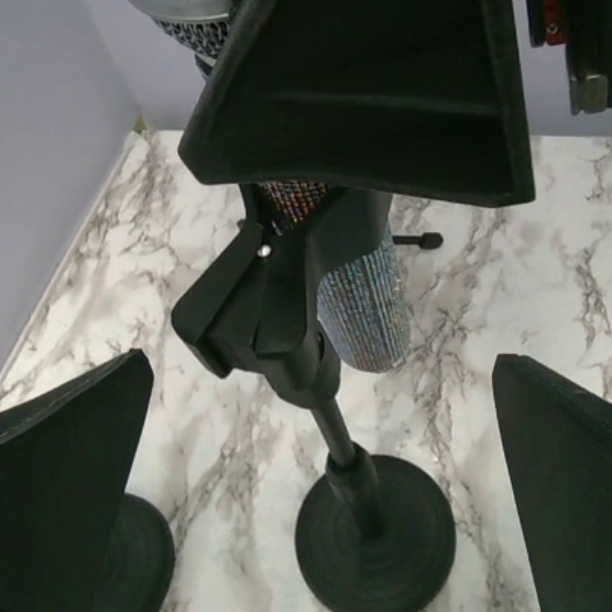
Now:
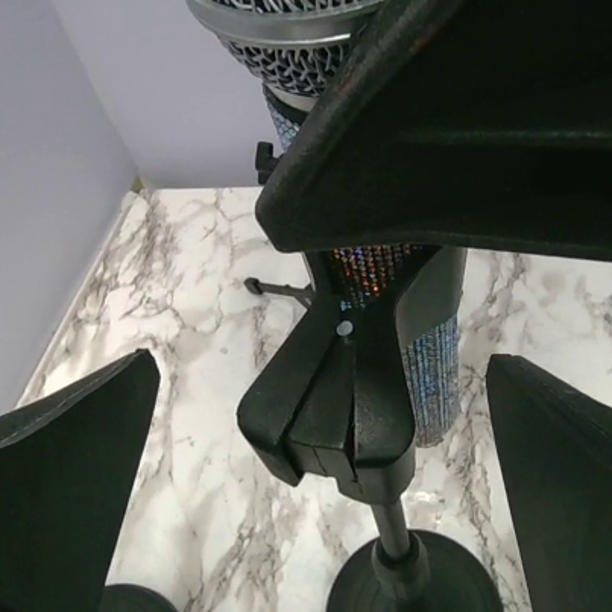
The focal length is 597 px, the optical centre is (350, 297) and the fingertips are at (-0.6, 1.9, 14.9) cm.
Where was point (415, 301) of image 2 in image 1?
[330, 232]
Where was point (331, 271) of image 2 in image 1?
[262, 204]
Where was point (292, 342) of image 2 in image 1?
[221, 260]
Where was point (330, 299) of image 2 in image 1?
[255, 227]
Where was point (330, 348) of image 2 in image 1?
[250, 266]
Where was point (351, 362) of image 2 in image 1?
[265, 277]
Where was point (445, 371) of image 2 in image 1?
[383, 302]
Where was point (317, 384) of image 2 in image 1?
[238, 294]
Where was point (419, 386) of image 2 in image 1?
[359, 313]
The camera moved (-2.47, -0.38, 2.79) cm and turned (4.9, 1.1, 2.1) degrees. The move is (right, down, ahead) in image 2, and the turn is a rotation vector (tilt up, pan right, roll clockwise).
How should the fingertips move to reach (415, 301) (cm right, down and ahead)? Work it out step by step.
Same point in image 1: (330, 232)
Lens distortion: small
Corrected for the turn = (330, 232) rotated by (-4.9, -1.1, -2.1) degrees = (317, 284)
Parallax in x = 317 - 415 = -98 px
Pixels from centre = 317 - 350 = -33 px
Depth = (focal length * move right - pixels from centre * move ahead) / parallax = (597 * (-2.47) - (-33) * 2.79) / (-98) = (-1474.59 - (-92.07)) / (-98) = -1382.52 / (-98) = 14.1 cm
Right of the camera = (x - centre x) * depth / focal length = (415 - 350) * 14.1 / 597 = 1.5 cm
Down from the camera = (y - centre y) * depth / focal length = (301 - 297) * 14.1 / 597 = 0.1 cm
Offset = (right, down, depth) - fingertips = (1.5, 0.1, 14.1) - (-0.6, 1.9, 14.9) = (2.1, -1.8, -0.8) cm
Between the fingers? maybe
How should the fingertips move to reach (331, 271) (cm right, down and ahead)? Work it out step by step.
Same point in image 1: (262, 204)
Lens distortion: small
Corrected for the turn = (262, 204) rotated by (-4.9, -1.1, -2.1) degrees = (249, 259)
Parallax in x = 249 - 331 = -82 px
Pixels from centre = 249 - 350 = -101 px
Depth = (focal length * move right - pixels from centre * move ahead) / parallax = (597 * (-2.47) - (-101) * 2.79) / (-82) = (-1474.59 - (-281.79)) / (-82) = -1192.8 / (-82) = 14.5 cm
Right of the camera = (x - centre x) * depth / focal length = (331 - 350) * 14.5 / 597 = -0.5 cm
Down from the camera = (y - centre y) * depth / focal length = (271 - 297) * 14.5 / 597 = -0.6 cm
Offset = (right, down, depth) - fingertips = (-0.5, -0.6, 14.5) - (-0.6, 1.9, 14.9) = (0.1, -2.5, -0.4) cm
Between the fingers? no
